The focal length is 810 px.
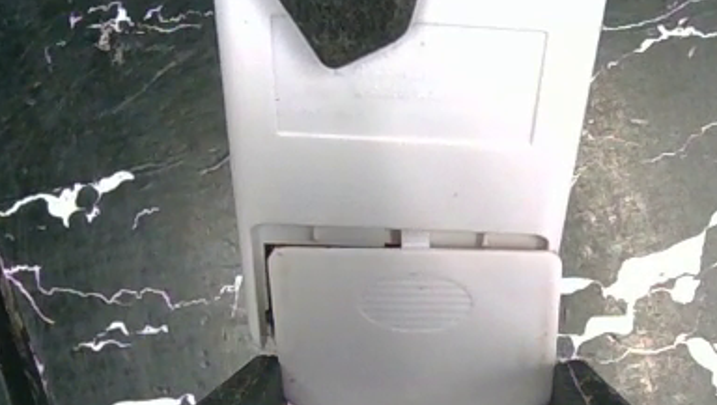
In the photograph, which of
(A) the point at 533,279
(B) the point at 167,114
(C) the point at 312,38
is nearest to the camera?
(C) the point at 312,38

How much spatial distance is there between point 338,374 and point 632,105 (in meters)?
0.124

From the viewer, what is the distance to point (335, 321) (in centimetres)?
13.8

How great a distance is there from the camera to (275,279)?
0.447 feet

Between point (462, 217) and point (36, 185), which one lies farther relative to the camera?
point (36, 185)

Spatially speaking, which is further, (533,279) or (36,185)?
(36,185)

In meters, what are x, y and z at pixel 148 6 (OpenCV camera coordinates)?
(-0.056, -0.053, 0.236)

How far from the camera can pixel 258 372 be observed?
13.7 cm

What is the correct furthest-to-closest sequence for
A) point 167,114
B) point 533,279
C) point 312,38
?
point 167,114 → point 533,279 → point 312,38

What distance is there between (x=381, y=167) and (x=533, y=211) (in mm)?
25

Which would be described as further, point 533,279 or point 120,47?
point 120,47

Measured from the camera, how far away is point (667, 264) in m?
0.218

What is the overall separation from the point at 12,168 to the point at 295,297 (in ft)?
0.455

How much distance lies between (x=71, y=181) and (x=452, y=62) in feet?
0.516

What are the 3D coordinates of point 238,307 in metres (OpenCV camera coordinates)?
(-0.034, 0.030, 0.236)

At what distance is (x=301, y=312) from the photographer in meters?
0.138

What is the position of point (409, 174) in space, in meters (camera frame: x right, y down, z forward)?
(0.008, -0.004, 0.124)

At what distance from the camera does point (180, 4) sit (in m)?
0.234

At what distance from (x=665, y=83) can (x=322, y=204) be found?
5.11 inches

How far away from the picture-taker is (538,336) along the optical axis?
135 millimetres

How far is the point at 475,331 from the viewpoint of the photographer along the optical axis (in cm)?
13.5

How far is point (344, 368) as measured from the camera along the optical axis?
14.1 centimetres

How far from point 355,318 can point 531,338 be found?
3.0cm
